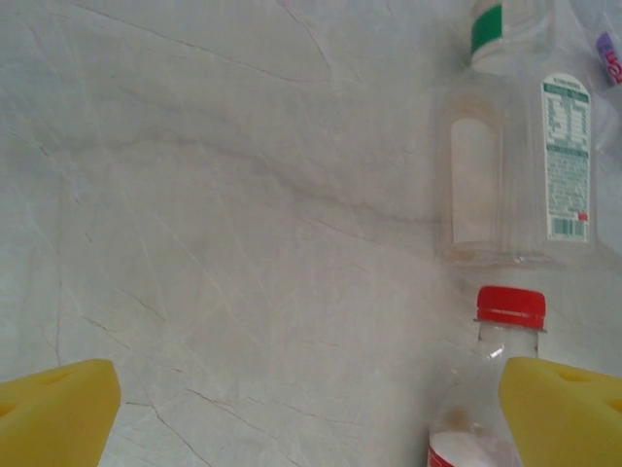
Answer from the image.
Q1. At which pixel can you see a red cap, and how far away, in inches?
A1. x=509, y=306, 7.0 inches

Q2. How far into the scene is point x=453, y=239, counting from the camera?
A2. 8.5 inches.

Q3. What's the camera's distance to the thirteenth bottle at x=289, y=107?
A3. No thirteenth bottle in this image.

Q4. Say the depth of point x=138, y=431.
A4. 6.2 inches.

